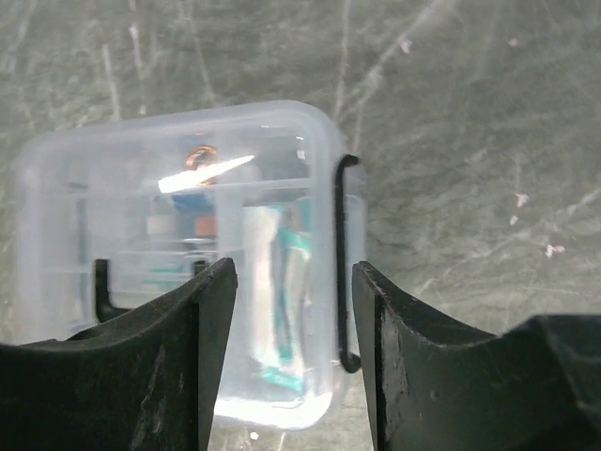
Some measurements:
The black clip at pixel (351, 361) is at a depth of 176 millimetres.
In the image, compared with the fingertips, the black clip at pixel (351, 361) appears lower.
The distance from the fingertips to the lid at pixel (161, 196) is 112 millimetres.
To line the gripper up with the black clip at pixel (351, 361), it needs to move 24 millimetres right.
